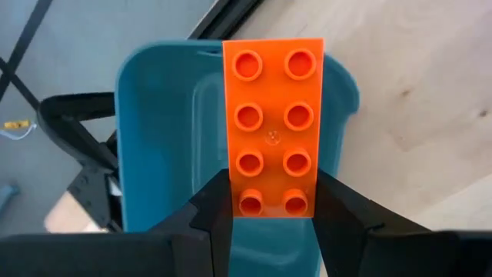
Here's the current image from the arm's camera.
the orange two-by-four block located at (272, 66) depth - 72 millimeters.
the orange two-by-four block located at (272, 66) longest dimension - 56 millimeters.
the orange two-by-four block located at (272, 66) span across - 28 millimeters.
